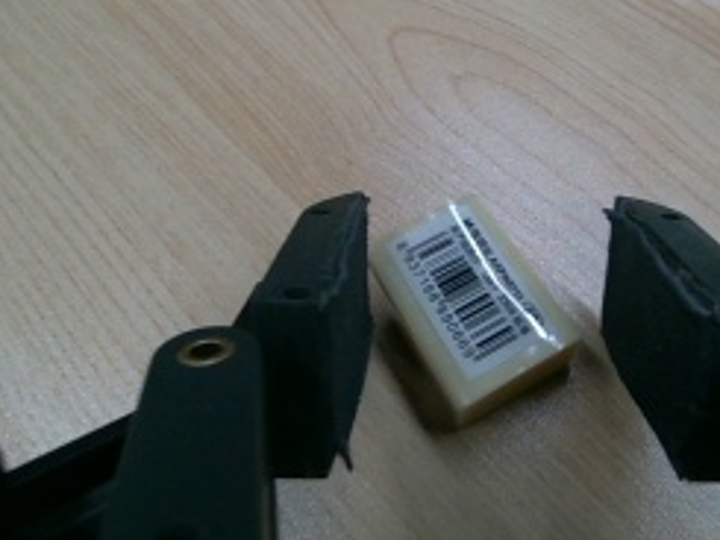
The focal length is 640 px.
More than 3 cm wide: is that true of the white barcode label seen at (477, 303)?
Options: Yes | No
No
